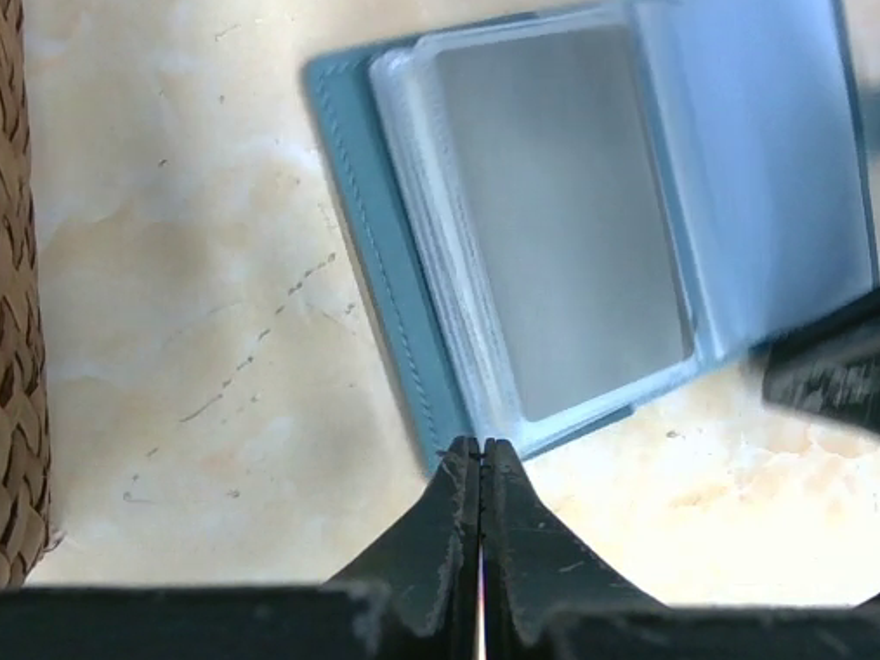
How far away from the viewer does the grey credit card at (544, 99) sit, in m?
0.180m from the camera.
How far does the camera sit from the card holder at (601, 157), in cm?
18.7cm, roughly.
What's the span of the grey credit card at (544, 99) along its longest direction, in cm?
It's 9.0cm long.
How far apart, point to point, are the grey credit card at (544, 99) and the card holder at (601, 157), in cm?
roughly 2.0cm
